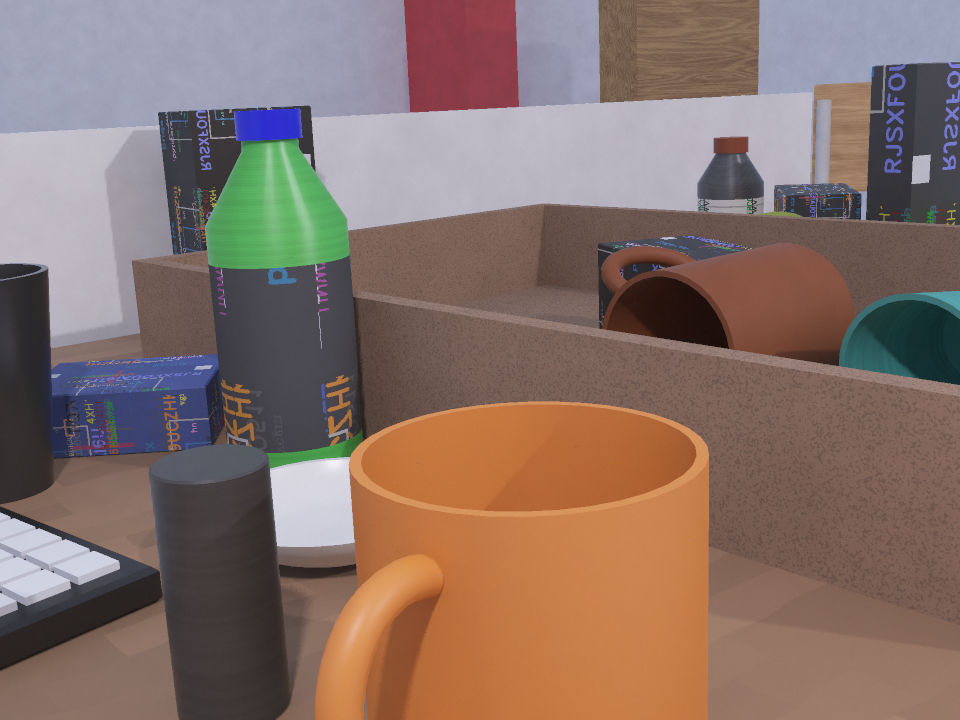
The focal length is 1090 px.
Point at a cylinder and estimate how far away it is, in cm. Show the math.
Location: (221, 582)
Edge pixels: (163, 589), (279, 578)
Span in pixels = sqrt((279 - 163)^2 + (589 - 578)^2) = 117 px
Physical span ≈ 3.1 cm
Depth = focal length * physical span / span in pixels = 1090 * 3.1 / 117 = 28.9 cm
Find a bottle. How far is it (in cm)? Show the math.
Location: (283, 300)
Edge pixels: (211, 293), (351, 280)
Span in pixels = sqrt((351 - 211)^2 + (293 - 280)^2) = 141 px
Physical span ≈ 6.4 cm
Depth = focal length * physical span / span in pixels = 1090 * 6.4 / 141 = 49.5 cm
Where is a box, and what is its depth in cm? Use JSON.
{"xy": [136, 405], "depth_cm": 55.3}
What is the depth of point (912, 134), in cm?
78.6
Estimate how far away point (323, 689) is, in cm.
21.8
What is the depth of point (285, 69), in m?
3.777
